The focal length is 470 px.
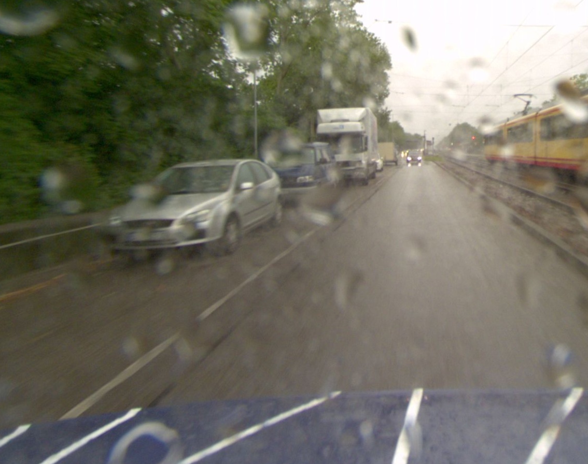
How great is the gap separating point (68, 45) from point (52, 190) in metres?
3.45

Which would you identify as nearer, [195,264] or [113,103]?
[195,264]

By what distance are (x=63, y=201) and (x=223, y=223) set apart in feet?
20.7

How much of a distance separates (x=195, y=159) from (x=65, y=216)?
5.71 metres

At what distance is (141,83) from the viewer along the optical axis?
48.3 ft

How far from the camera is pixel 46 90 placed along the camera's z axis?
1244cm

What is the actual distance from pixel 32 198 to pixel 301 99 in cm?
3456

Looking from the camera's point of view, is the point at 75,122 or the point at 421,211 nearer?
the point at 421,211

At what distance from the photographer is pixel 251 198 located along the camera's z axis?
29.1 ft

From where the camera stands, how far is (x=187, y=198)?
7396 mm

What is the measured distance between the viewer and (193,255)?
7400 millimetres

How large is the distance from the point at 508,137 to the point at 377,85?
121 feet

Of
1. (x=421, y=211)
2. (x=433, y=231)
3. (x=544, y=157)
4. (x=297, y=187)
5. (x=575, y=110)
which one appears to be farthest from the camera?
(x=544, y=157)

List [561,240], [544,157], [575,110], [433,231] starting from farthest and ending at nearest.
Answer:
[544,157] → [575,110] → [433,231] → [561,240]

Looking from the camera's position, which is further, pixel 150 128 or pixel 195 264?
pixel 150 128

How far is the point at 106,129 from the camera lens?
14.3 m

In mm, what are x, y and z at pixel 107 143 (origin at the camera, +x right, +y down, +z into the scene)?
(-4881, -2552, 14652)

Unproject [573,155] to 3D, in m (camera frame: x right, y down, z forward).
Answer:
(10.99, -2.86, 16.42)

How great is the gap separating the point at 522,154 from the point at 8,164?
79.9 ft

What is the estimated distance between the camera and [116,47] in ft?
47.2

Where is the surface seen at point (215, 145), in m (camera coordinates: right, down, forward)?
(-3.12, -3.82, 21.80)

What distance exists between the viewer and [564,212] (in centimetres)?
1020

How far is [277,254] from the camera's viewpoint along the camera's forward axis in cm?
845
